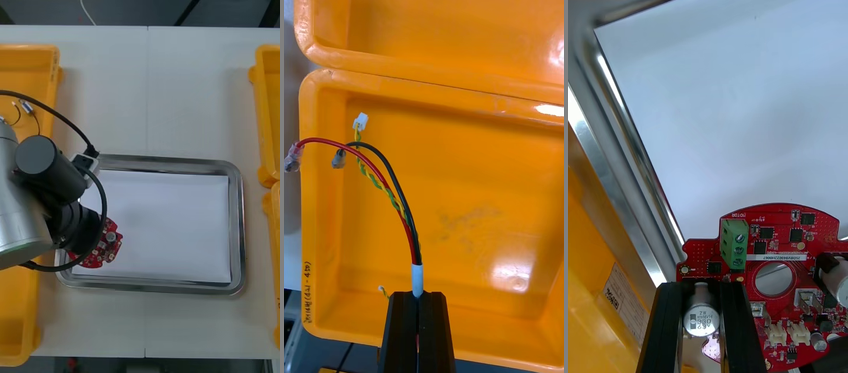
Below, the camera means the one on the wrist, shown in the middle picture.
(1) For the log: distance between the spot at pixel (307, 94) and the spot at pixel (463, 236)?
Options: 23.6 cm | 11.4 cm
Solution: 23.6 cm
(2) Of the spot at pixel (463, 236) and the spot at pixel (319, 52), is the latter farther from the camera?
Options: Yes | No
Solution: No
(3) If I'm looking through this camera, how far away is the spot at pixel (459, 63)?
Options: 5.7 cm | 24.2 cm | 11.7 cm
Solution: 24.2 cm
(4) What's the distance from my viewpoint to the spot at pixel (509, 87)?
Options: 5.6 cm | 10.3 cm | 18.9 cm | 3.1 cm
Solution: 18.9 cm
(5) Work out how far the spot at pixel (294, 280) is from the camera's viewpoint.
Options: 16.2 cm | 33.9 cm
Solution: 33.9 cm
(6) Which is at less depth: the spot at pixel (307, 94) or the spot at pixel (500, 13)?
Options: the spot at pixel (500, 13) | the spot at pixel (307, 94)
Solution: the spot at pixel (307, 94)
